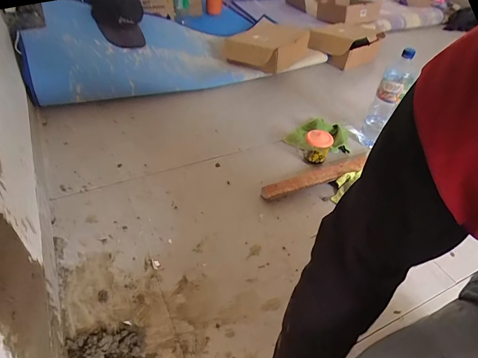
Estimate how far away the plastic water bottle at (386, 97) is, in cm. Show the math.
Opposite edges: (415, 51), (358, 140)
Physical size ≈ 33.1 cm
Size in pixels = sqrt((415 - 358)^2 + (140 - 51)^2) = 106 px
Focal length ≈ 330 px
Depth = focal length * physical size / size in pixels = 330 * 33.1 / 106 = 103.0 cm
